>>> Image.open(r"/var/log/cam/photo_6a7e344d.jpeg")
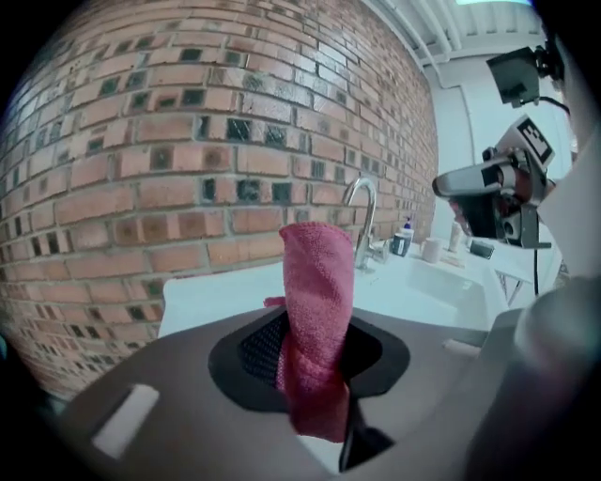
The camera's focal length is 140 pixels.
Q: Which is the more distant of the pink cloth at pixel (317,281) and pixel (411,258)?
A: pixel (411,258)
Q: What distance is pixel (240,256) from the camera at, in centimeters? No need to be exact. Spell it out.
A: thirty centimetres
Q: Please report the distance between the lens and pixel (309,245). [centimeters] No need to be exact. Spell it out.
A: eight centimetres
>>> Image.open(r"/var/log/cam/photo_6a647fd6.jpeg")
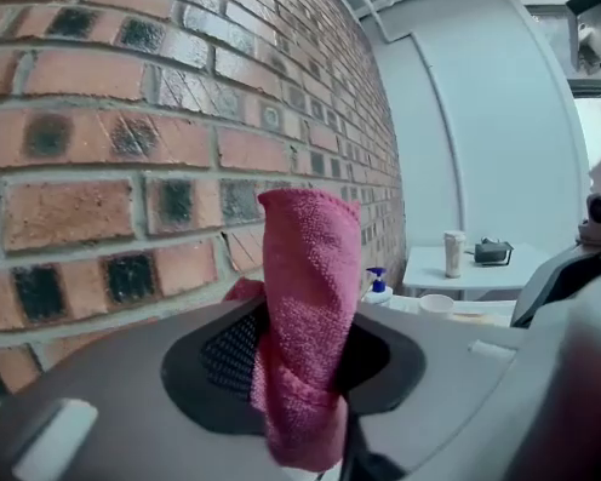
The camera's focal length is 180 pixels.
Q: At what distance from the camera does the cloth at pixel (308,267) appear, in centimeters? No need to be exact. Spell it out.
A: eight centimetres
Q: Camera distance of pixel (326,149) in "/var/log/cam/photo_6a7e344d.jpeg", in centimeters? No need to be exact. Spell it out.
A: thirty-four centimetres
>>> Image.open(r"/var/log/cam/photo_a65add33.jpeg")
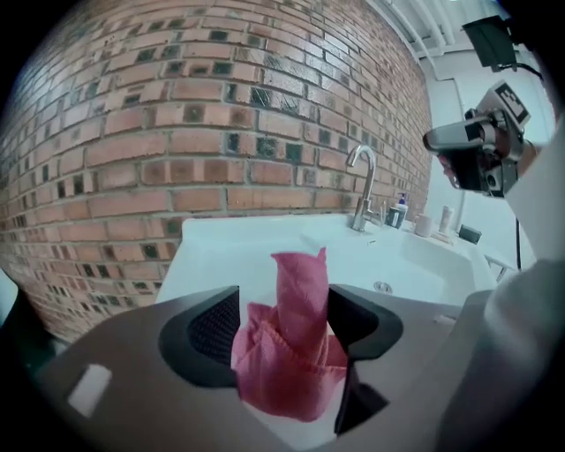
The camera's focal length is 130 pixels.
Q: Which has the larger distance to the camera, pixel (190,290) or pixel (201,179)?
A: pixel (201,179)
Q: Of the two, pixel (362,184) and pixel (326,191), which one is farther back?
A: pixel (362,184)
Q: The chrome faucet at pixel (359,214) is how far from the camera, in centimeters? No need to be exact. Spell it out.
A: forty-one centimetres
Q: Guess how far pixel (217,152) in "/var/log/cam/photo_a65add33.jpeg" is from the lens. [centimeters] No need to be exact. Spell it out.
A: twenty-five centimetres
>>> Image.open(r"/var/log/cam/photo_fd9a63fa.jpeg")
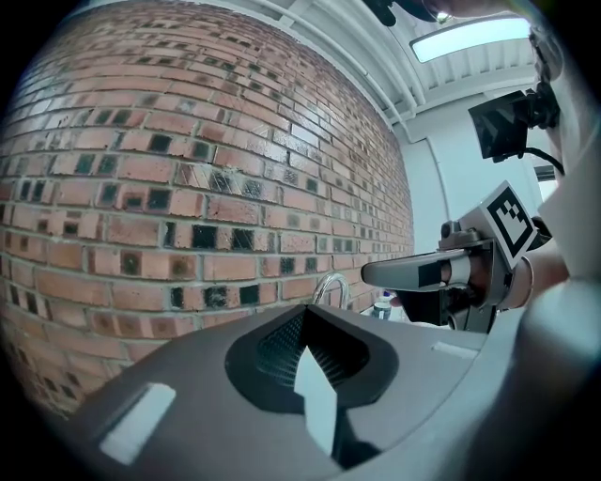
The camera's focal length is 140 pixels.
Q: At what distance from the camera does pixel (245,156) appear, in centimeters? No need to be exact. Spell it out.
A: thirty centimetres
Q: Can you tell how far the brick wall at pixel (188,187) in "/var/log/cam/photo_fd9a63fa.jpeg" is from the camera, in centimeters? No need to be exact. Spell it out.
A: twenty-three centimetres
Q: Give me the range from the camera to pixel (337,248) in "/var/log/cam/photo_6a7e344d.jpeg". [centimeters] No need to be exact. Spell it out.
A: eight centimetres
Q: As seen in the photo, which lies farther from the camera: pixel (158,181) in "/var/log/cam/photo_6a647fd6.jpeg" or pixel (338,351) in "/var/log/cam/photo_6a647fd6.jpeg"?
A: pixel (158,181) in "/var/log/cam/photo_6a647fd6.jpeg"
